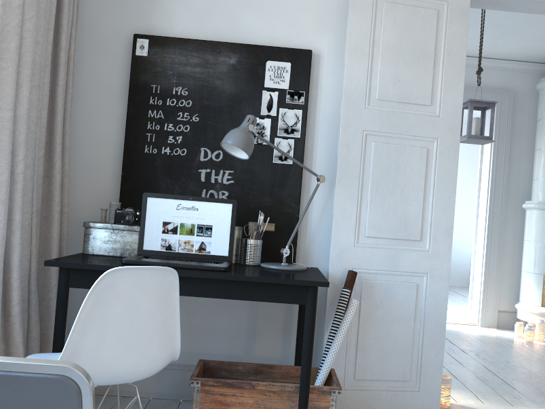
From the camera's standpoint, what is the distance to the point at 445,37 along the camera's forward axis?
10.4 ft

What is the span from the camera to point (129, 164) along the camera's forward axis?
3.19 metres

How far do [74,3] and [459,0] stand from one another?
2.02 meters

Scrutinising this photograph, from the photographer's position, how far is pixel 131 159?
10.5 feet

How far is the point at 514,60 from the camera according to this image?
20.3ft

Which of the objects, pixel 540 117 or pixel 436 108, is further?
pixel 540 117

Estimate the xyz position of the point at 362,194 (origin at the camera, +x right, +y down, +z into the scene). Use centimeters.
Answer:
(47, -5, 311)

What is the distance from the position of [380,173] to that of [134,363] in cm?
165

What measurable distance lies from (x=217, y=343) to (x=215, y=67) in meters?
1.47

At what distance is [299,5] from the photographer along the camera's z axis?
3.26 meters

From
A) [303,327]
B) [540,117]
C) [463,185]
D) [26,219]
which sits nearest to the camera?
[26,219]

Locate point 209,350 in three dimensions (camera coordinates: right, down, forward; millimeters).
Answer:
(-335, 781, 3240)

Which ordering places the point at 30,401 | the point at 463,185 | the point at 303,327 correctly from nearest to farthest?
the point at 30,401 < the point at 303,327 < the point at 463,185

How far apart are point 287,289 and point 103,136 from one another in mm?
1407

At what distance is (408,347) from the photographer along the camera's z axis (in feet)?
10.3

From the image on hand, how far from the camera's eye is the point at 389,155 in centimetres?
312

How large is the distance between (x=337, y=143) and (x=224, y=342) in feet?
4.00

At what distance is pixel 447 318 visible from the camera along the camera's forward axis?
6.64 metres

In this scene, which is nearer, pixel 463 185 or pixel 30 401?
pixel 30 401

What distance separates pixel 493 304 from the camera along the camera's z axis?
6.22 metres

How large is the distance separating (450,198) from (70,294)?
2088 millimetres

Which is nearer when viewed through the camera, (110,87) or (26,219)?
(26,219)

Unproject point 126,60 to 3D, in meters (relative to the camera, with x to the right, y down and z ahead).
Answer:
(-0.78, -0.77, 3.26)
